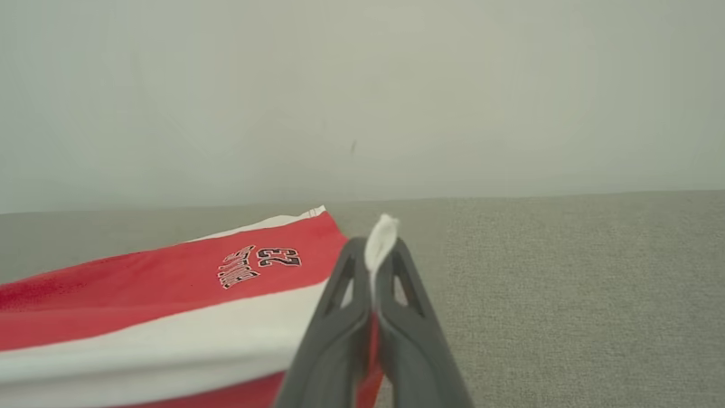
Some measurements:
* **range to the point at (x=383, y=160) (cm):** 58.5
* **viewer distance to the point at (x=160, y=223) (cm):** 48.2
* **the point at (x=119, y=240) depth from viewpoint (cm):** 45.5
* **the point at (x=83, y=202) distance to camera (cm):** 73.6
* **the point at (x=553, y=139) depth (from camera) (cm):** 52.1
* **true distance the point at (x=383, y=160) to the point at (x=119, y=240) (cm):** 31.7
